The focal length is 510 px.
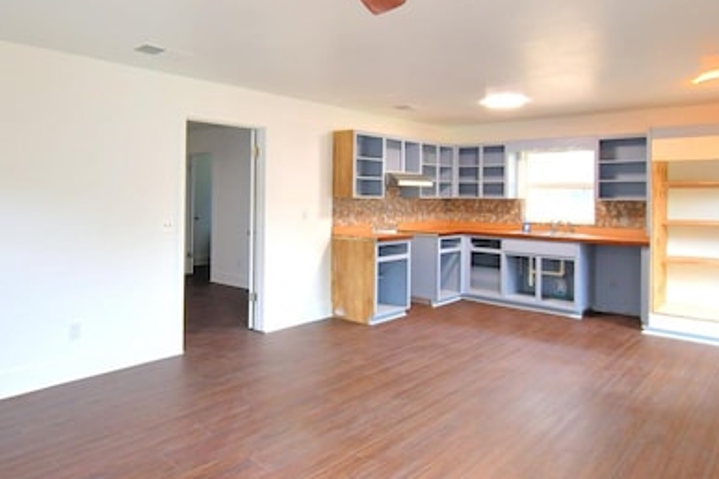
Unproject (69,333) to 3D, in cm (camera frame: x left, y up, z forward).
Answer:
(222, -71, 381)

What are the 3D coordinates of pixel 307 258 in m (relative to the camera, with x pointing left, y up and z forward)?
(0.60, -0.20, 5.74)

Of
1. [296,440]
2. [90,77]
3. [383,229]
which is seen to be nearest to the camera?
[296,440]

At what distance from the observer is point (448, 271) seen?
735 cm

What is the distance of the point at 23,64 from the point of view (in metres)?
3.36

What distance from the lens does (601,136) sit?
6.40m

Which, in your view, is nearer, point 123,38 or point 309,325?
point 123,38

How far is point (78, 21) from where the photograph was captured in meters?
2.88

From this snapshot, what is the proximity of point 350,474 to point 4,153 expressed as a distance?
10.0 feet

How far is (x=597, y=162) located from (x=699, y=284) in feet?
5.62

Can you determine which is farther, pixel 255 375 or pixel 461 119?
pixel 461 119

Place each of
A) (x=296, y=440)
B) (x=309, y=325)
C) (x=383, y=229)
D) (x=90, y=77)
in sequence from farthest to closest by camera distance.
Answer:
(x=383, y=229), (x=309, y=325), (x=90, y=77), (x=296, y=440)

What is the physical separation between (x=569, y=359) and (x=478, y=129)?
13.4 ft

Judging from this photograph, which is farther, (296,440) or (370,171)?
(370,171)

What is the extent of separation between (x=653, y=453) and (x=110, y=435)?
3.08m

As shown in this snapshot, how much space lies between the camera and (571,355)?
488 centimetres

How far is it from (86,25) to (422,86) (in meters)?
2.98

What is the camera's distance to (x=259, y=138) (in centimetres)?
517

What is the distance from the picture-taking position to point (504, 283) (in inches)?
273

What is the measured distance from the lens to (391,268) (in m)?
6.45

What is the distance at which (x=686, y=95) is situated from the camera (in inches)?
214

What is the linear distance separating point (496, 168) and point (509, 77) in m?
3.05

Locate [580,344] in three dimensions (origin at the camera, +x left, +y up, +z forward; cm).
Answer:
(-208, -97, 525)
